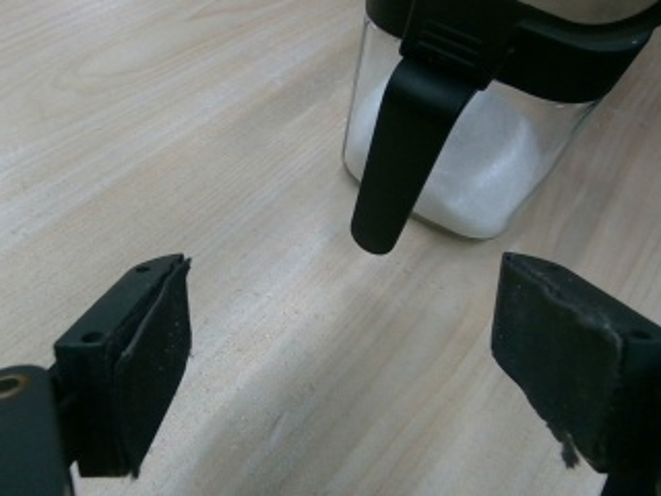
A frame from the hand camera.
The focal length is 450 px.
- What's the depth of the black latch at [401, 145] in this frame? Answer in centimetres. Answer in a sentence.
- The black latch at [401, 145] sits about 11.6 cm away.
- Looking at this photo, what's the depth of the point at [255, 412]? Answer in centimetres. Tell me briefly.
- Approximately 13.0 cm.
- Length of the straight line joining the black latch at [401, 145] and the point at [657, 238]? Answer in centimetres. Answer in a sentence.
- My estimate is 13.6 cm.
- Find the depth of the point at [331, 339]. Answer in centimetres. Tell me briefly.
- Estimated at 14.6 cm.
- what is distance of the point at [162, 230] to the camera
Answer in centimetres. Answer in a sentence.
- The depth is 16.2 cm.
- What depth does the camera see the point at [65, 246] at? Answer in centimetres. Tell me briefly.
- Looks like 15.3 cm.
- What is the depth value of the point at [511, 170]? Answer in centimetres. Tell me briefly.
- Roughly 14.5 cm.
